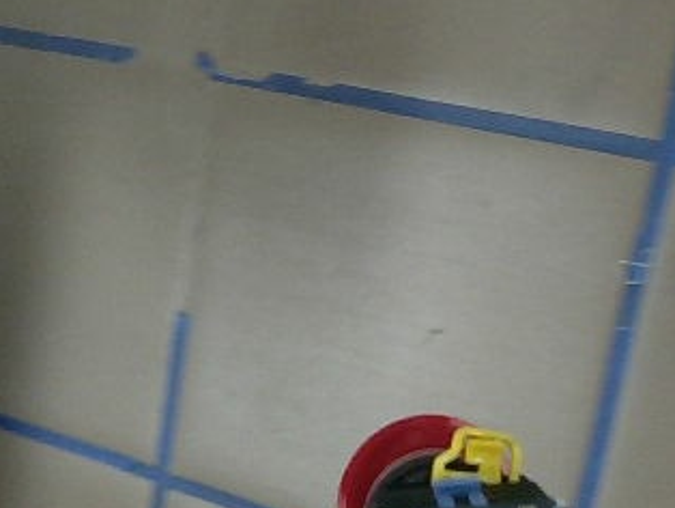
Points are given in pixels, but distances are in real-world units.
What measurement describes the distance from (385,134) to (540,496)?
0.355 metres

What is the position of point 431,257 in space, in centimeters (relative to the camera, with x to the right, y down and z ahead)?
(4.7, 0.2, 50.5)

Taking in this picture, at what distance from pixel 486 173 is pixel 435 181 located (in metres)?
0.027

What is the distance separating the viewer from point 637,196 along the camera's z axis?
454 millimetres

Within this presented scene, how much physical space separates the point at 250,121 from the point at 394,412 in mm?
173

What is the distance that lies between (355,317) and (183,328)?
0.362 feet

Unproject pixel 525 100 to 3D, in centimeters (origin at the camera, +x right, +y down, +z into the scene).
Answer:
(9.0, -7.3, 47.2)

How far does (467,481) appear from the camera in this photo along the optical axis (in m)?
0.174

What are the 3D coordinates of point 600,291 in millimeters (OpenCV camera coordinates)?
(125, 18, 467)

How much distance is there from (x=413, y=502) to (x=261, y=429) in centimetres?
40.3

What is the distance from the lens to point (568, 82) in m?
0.462

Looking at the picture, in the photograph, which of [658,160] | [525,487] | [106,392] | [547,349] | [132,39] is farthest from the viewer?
[106,392]

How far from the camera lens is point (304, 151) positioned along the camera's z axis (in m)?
0.530

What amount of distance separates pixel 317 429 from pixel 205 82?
0.651 feet

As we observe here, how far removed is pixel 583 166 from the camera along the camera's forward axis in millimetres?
463

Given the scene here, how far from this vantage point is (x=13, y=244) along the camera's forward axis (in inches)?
24.82

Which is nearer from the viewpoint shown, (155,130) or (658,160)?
(658,160)

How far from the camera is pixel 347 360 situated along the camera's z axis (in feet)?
1.752

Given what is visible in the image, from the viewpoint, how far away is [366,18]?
50.5 centimetres

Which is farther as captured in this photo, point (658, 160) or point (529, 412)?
point (529, 412)

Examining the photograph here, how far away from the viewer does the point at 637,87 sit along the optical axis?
0.448 m

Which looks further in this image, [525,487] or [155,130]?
[155,130]

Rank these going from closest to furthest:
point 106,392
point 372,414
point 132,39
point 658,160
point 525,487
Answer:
1. point 525,487
2. point 658,160
3. point 372,414
4. point 132,39
5. point 106,392
